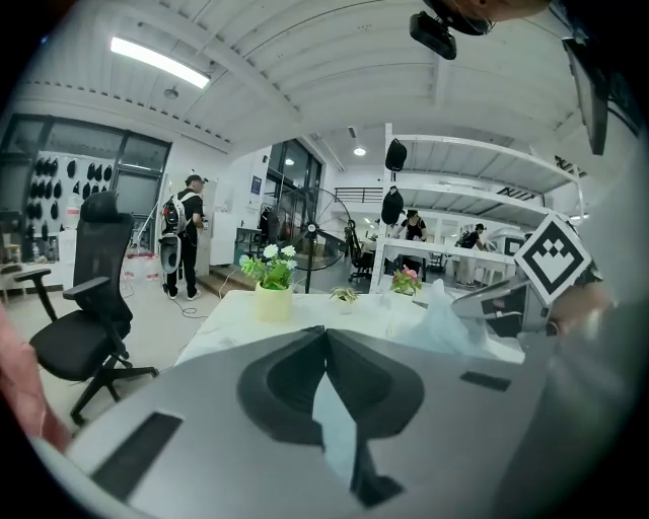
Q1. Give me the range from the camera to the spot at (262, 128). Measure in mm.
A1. 2175 millimetres from the camera.

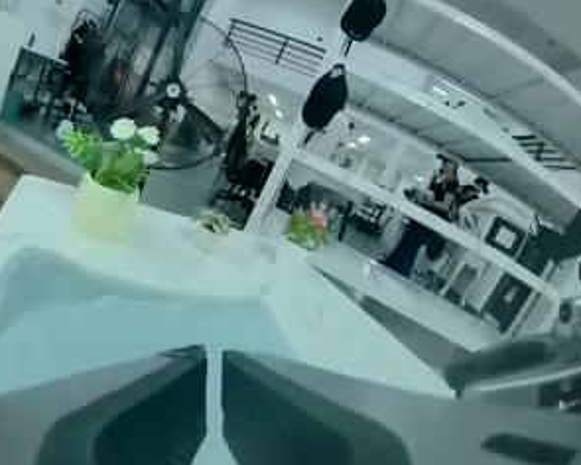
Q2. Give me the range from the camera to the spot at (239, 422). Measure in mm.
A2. 95 millimetres from the camera.

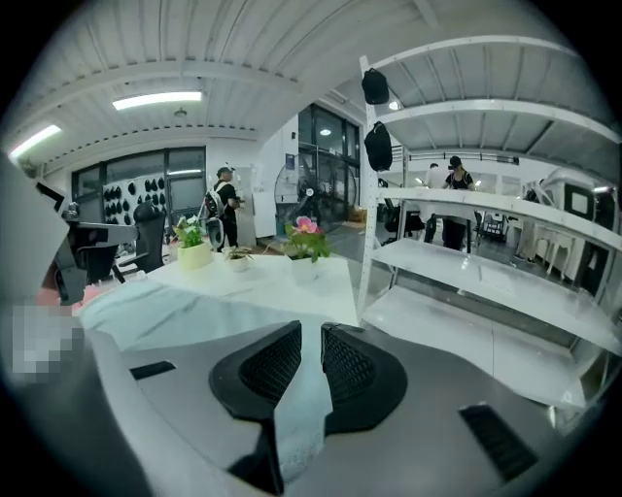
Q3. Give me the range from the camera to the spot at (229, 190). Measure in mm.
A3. 1983 millimetres from the camera.

